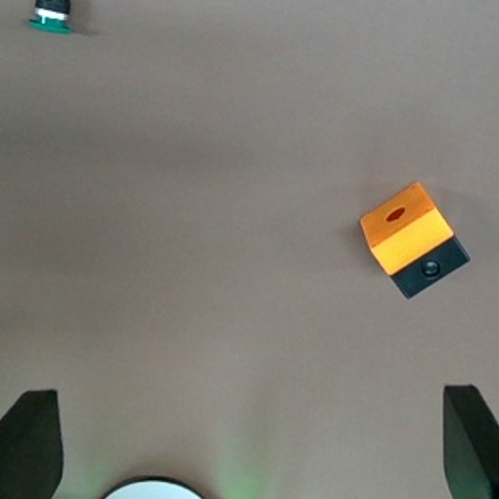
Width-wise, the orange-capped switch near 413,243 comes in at 71 millimetres.
